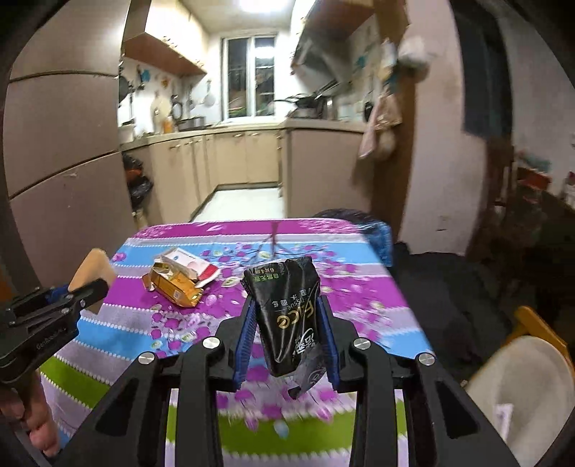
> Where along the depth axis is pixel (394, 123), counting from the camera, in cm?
84.2 cm.
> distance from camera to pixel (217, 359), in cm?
7.1 cm.
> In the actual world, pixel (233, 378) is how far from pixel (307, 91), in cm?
322.9 cm.
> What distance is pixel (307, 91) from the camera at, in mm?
2462 mm.
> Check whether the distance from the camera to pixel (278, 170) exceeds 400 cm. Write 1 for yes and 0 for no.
0
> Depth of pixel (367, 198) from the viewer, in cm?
128.7 cm.
